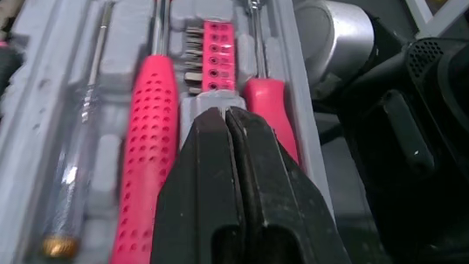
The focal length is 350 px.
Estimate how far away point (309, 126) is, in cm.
15.6
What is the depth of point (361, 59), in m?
0.296
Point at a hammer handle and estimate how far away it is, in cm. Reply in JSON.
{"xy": [142, 135], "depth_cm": 14.2}
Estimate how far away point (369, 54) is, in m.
0.299
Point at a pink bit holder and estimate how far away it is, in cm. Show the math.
Location: (217, 52)
Endpoints: (203, 56), (234, 56)
Size in pixels = 234 − 203 = 31 px
True size ≈ 1.6 cm
Distance from the camera = focal length × true size ÷ size in pixels = 350 × 1.6 ÷ 31 = 18.1 cm
